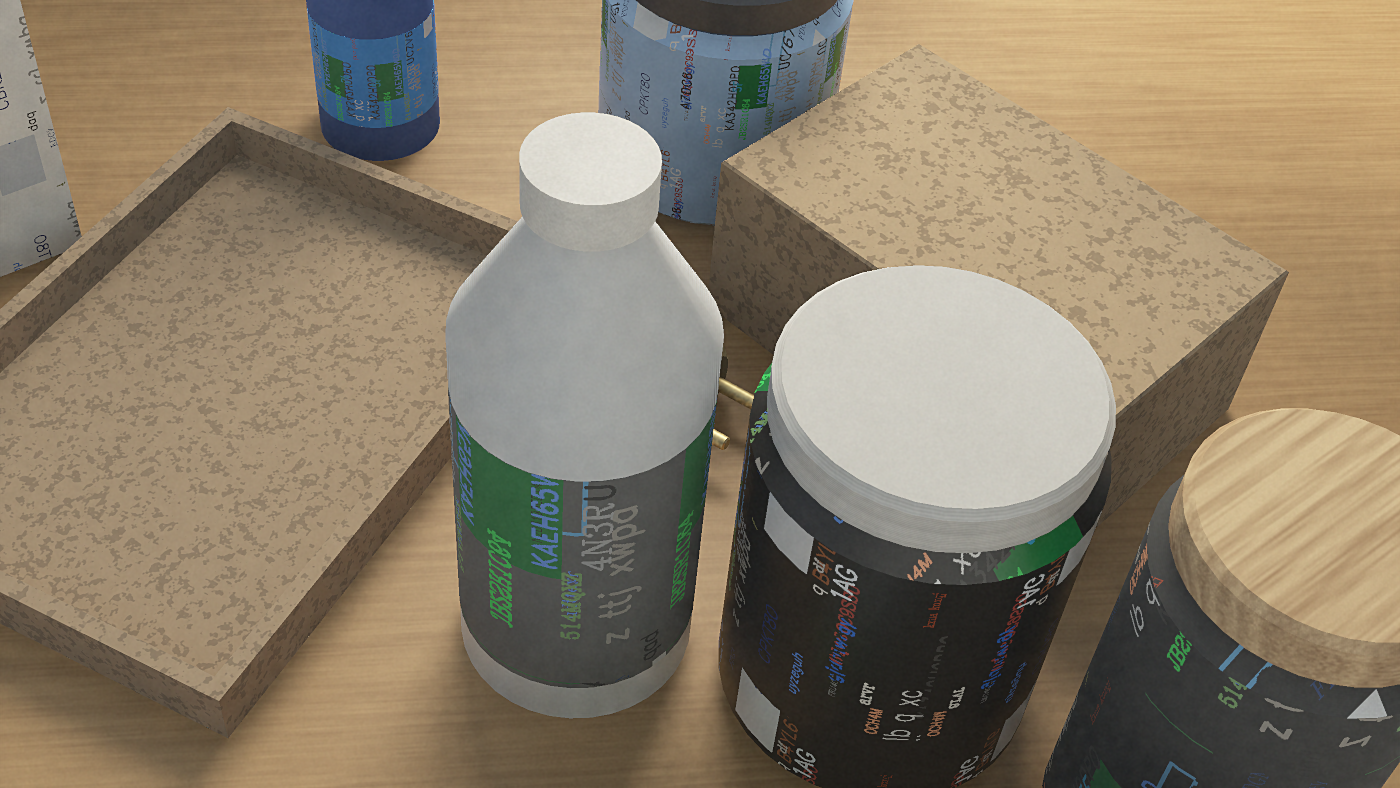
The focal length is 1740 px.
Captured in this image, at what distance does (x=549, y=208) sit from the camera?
0.360 metres

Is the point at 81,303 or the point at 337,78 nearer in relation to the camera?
the point at 81,303

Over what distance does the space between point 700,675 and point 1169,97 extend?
0.327 metres

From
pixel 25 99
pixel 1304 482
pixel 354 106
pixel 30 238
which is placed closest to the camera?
pixel 1304 482

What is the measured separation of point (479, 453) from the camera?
40.2 cm

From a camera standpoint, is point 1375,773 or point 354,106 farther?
point 354,106

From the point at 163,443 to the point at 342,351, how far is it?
0.206 feet

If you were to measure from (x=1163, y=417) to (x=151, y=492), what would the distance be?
0.971 feet

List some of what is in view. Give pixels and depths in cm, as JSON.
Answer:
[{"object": "tray", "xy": [225, 410], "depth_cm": 52.9}]

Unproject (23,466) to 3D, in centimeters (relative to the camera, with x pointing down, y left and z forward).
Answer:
(2.1, 19.8, 50.9)

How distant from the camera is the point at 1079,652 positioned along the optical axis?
1.624 feet

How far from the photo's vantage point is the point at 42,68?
63.7 centimetres

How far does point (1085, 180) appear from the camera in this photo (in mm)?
538

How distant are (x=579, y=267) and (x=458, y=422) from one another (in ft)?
0.187

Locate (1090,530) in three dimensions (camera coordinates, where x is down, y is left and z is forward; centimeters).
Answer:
(3.1, -8.9, 39.6)

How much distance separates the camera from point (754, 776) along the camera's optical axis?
46.1 centimetres

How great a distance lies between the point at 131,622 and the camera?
0.476 m

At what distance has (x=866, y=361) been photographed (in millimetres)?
398
